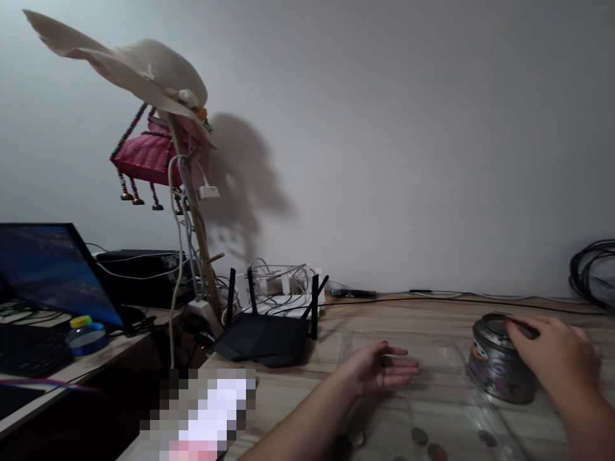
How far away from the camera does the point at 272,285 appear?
0.76 meters

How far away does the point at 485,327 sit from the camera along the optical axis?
339mm

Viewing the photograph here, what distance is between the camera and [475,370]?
36.1cm

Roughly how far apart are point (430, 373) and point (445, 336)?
14.3cm

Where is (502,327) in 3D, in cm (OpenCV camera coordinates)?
(33.6, 22.1, 32.2)

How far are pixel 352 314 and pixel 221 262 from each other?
1.829ft

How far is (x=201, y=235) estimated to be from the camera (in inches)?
25.86

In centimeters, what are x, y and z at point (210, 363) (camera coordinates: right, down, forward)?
(-21.6, 39.4, 45.7)

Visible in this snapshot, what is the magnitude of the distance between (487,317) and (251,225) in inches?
28.72

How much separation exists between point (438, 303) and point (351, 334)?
1.127 ft

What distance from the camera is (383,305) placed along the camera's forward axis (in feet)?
2.10

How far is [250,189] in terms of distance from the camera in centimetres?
73.0

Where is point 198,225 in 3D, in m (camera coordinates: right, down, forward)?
(-0.335, -0.021, 0.644)

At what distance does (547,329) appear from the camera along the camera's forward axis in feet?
0.89

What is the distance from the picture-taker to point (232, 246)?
810 mm

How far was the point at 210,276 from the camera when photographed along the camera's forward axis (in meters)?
0.69
